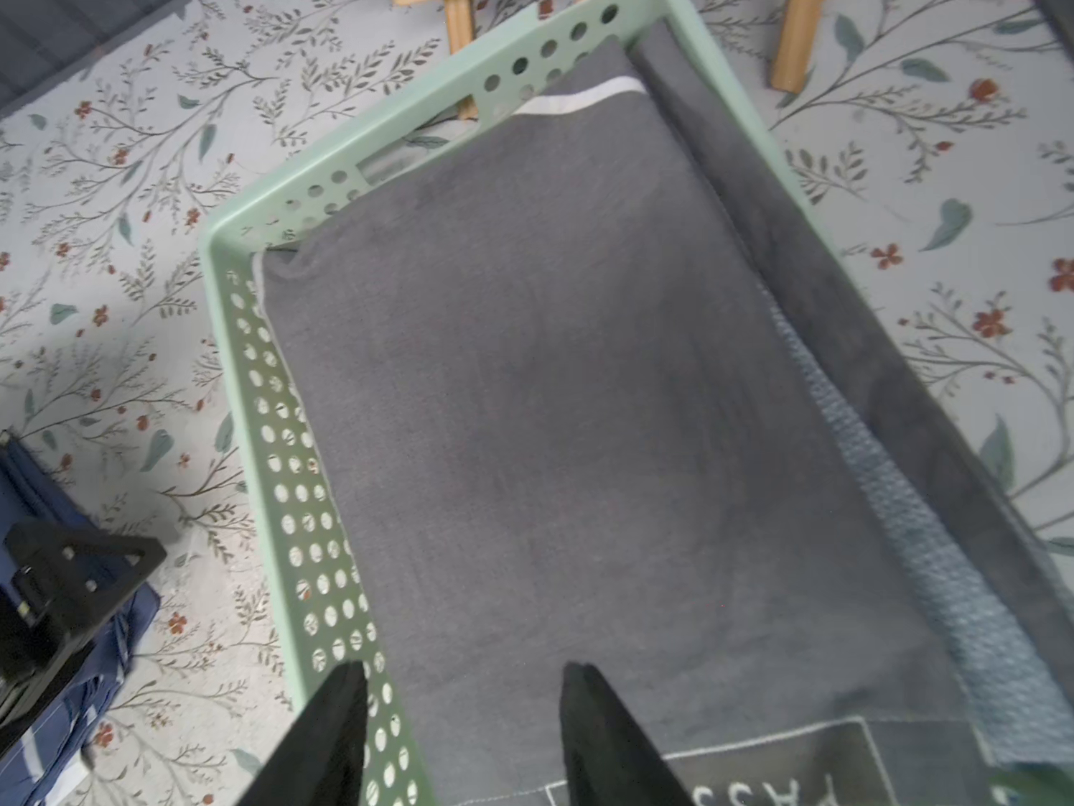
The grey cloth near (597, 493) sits 19 cm from the camera.
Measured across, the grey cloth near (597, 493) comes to 19 cm.
